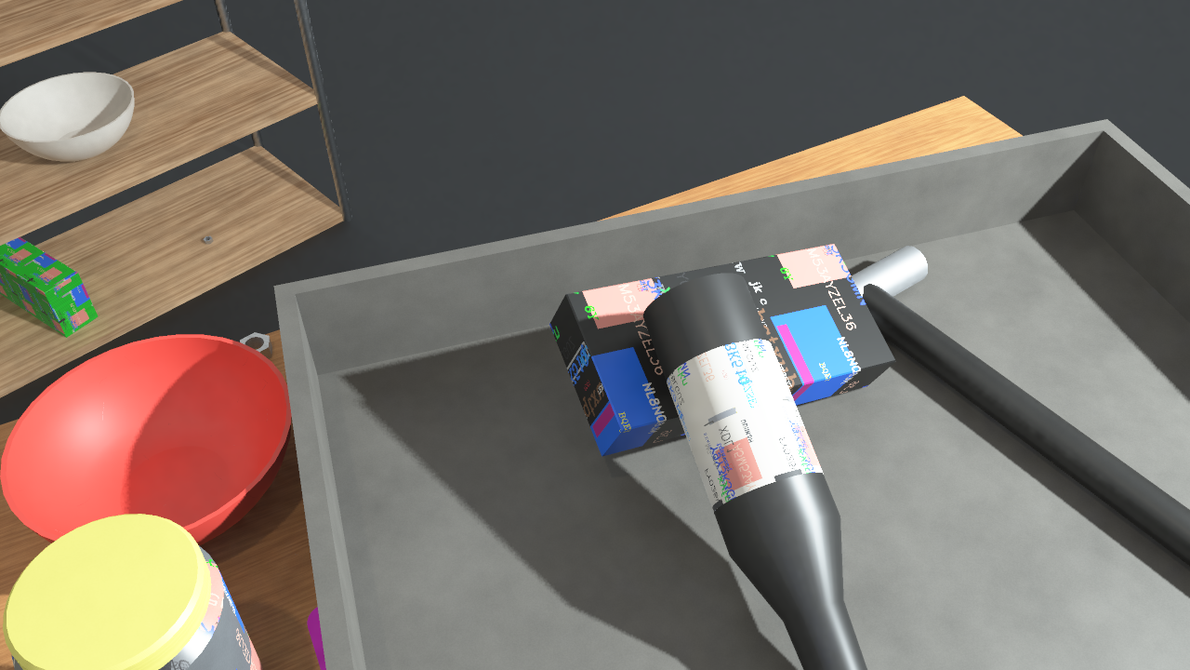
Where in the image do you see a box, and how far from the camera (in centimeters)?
[792,313], 65.7 centimeters

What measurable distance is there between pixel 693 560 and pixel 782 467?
100 mm

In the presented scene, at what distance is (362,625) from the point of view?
57.7 cm

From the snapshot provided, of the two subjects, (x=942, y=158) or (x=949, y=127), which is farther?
(x=949, y=127)

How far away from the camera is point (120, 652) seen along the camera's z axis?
0.412m

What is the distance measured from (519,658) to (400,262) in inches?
10.20

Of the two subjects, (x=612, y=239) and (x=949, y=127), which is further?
(x=949, y=127)

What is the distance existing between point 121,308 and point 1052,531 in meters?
1.442

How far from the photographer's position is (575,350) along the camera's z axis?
0.616 m

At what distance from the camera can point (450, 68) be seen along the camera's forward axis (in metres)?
2.179

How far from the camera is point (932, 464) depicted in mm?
650

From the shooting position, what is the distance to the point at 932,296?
2.489 feet

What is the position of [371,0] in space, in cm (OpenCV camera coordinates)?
(-49.7, -74.3, 239.3)

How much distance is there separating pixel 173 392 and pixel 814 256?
0.414m

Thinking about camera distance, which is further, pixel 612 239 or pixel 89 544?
pixel 612 239

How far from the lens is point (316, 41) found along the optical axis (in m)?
2.265

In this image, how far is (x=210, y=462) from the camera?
0.658m

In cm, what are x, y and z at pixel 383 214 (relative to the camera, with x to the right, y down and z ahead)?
(-36.1, -20.5, 183.6)
